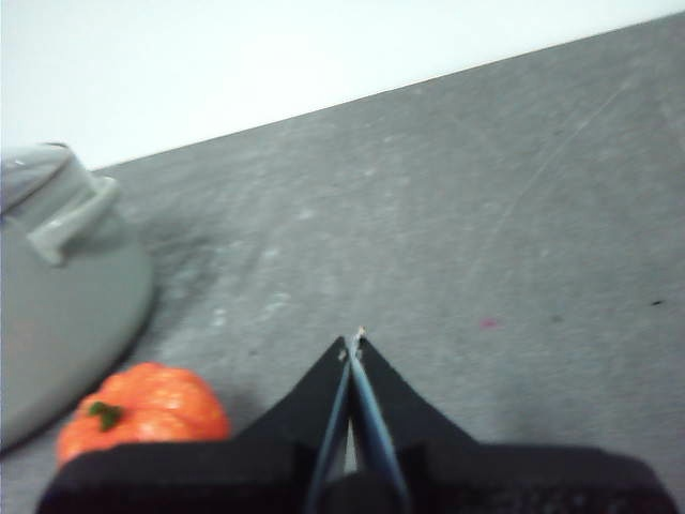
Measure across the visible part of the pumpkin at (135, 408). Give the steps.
True span ≈ 7.3 cm
Edge pixels: (71, 420), (215, 395)
Span in the image = √((215 - 71)² + (420 - 395)²) = 146 px
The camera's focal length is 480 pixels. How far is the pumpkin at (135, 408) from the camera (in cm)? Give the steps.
Depth = focal length × true span / span in the image = 480 × 7.3 / 146 = 24.0 cm
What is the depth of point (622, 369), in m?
0.236
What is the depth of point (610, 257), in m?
0.300
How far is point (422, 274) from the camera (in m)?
0.343
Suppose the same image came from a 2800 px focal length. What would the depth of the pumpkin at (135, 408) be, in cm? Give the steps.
Depth = focal length × true span / span in the image = 2800 × 7.3 / 146 = 140.0 cm
